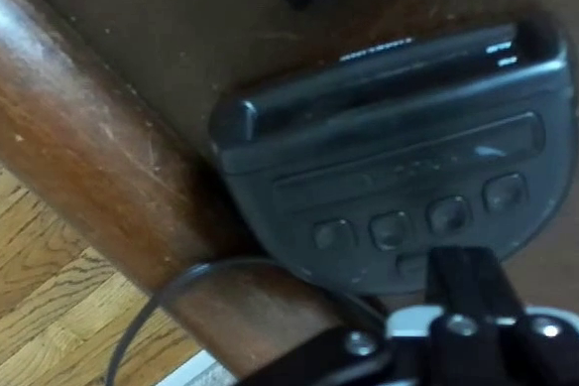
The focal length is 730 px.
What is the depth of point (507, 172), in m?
0.186
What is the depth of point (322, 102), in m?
0.192
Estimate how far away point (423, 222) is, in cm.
19.2
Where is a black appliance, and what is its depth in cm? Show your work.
Location: (400, 179)
Opposite edges: (247, 221), (576, 105)
Apparent size = sqrt((576 - 247)^2 + (221 - 105)^2) = 349 px
Real size: about 8.8 cm
Depth = focal length * real size / apparent size = 730 * 8.8 / 349 = 18.4 cm
